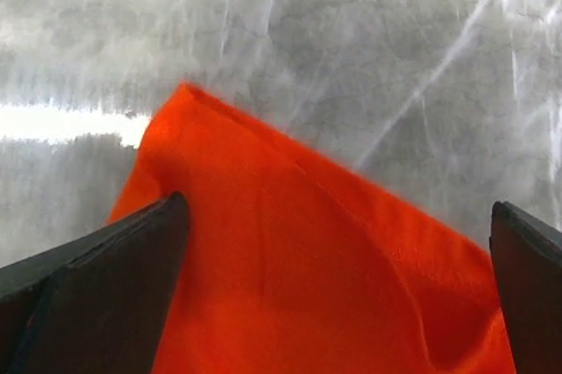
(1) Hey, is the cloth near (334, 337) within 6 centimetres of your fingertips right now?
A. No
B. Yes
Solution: B
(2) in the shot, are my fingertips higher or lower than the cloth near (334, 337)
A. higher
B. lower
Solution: A
